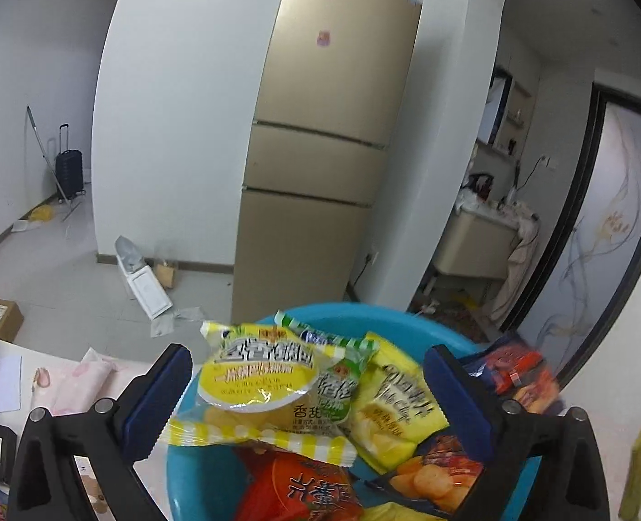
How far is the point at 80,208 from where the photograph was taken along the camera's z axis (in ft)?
6.47

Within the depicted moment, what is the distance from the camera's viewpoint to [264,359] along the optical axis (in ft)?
0.54

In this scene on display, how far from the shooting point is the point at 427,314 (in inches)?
73.30

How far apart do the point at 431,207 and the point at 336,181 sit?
548mm

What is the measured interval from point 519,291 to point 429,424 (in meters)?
2.14

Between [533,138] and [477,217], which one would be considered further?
[533,138]

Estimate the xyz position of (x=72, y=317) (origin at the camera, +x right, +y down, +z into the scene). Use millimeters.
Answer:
(-1304, 294, 1016)

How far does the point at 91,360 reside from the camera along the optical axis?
227 mm

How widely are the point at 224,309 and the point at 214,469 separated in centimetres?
139.8

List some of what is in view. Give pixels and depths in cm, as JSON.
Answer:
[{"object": "gold fridge", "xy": [326, 140], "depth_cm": 96.0}, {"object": "red bag", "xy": [308, 500], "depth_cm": 12.3}, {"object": "blue basin", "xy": [399, 318], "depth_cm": 32.1}, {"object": "small yellow rice-crisp packet", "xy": [258, 377], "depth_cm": 15.2}, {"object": "yellow chip bag", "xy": [394, 404], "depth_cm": 22.3}]

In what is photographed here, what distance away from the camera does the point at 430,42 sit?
3.519 feet

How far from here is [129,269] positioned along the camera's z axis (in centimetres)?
124.1

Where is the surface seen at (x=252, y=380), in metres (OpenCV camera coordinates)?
(-0.039, 0.070, 0.150)

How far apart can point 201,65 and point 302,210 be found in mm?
963

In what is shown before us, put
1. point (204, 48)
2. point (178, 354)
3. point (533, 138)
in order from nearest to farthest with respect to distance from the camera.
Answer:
1. point (178, 354)
2. point (204, 48)
3. point (533, 138)

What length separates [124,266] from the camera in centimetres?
125.3

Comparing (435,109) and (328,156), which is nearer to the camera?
(328,156)

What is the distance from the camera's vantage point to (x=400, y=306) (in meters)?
1.62
